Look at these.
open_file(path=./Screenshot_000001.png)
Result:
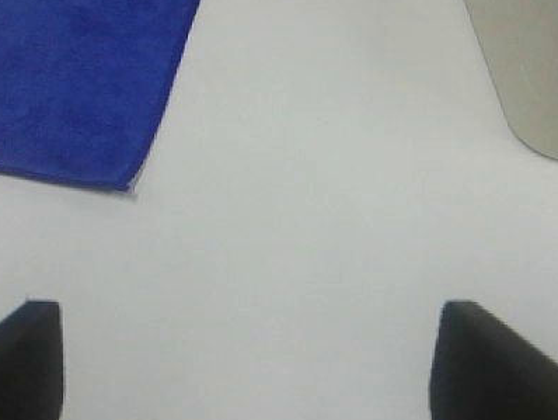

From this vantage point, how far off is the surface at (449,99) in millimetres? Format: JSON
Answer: {"estimate_mm": 429}
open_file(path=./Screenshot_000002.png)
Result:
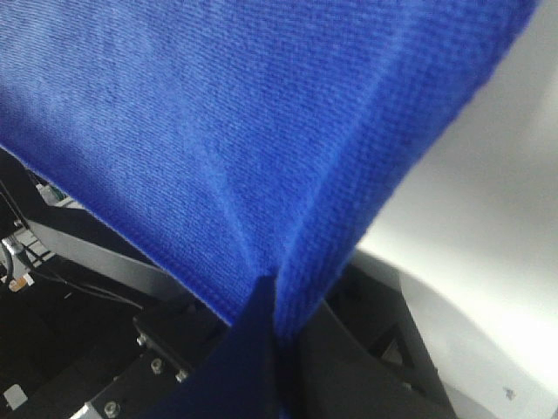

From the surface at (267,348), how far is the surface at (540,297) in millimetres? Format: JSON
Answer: {"estimate_mm": 70}
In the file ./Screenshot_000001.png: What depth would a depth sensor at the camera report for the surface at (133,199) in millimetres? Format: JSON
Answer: {"estimate_mm": 381}
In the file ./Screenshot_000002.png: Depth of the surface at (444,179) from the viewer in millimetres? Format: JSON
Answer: {"estimate_mm": 103}
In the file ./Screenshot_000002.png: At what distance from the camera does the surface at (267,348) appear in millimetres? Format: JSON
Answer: {"estimate_mm": 81}
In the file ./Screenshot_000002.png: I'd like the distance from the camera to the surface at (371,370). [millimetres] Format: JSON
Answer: {"estimate_mm": 74}
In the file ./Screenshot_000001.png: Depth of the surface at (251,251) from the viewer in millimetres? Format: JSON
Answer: {"estimate_mm": 368}
